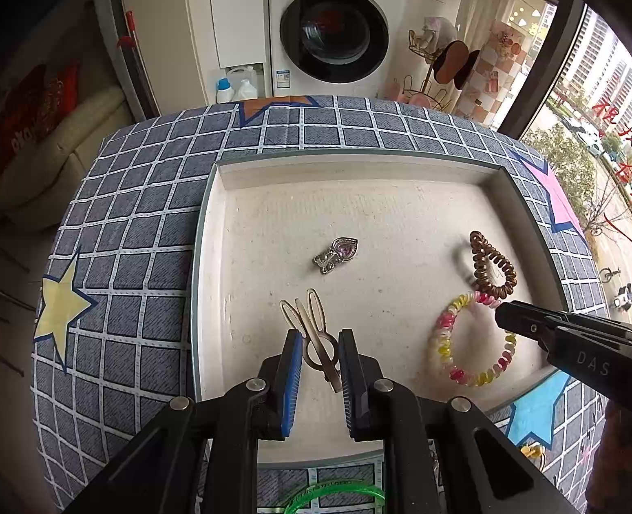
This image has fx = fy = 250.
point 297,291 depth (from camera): 169 millimeters
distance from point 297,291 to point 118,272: 164 millimeters
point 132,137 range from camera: 261 millimeters
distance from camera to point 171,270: 176 millimeters
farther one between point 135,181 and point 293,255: point 135,181
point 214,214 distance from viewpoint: 179 millimeters
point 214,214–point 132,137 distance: 248 millimeters
